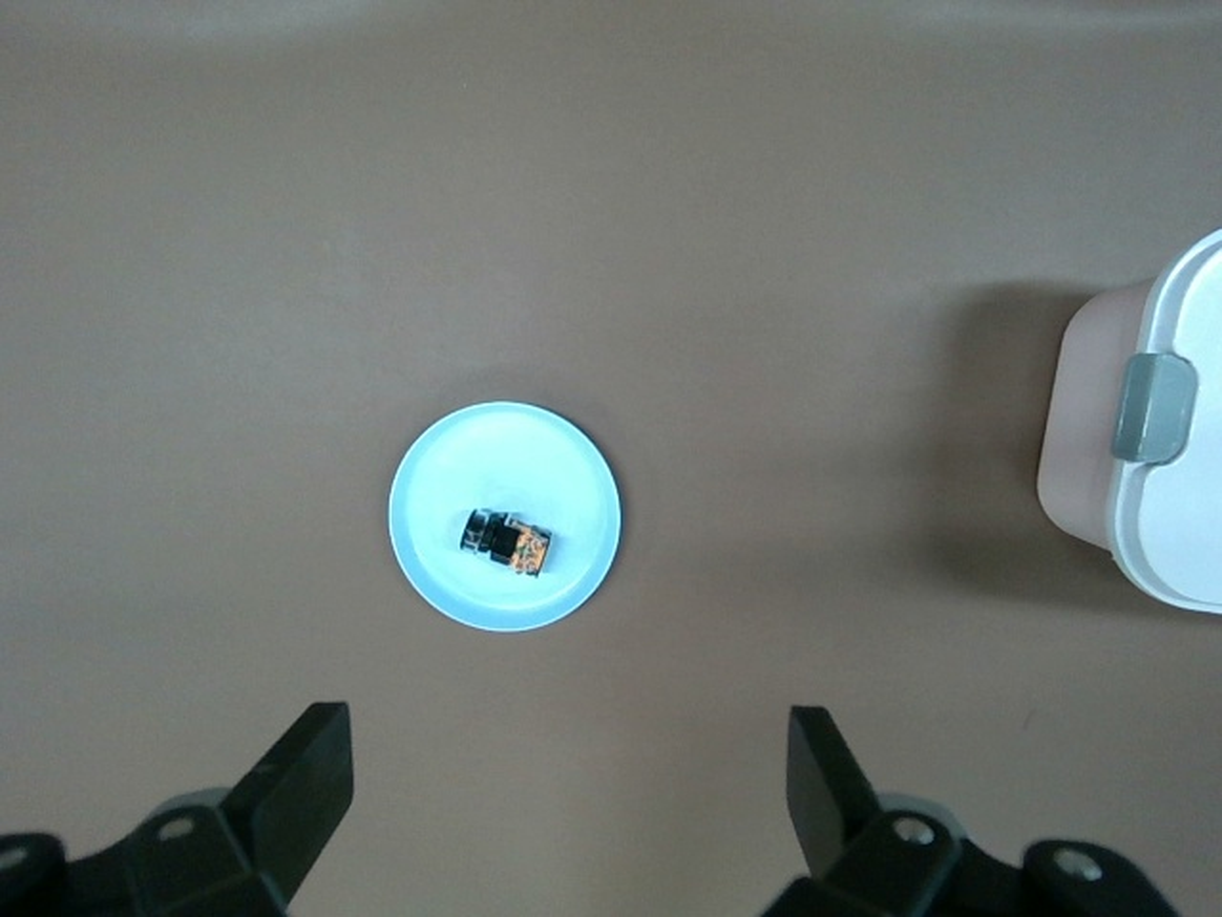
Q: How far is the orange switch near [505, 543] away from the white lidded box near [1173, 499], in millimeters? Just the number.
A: 449
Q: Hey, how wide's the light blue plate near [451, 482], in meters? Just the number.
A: 0.187
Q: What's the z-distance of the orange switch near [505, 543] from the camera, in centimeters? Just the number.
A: 58.1
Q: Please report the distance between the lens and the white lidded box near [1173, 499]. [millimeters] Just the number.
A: 446
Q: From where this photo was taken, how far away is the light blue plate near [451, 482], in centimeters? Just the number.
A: 60.4
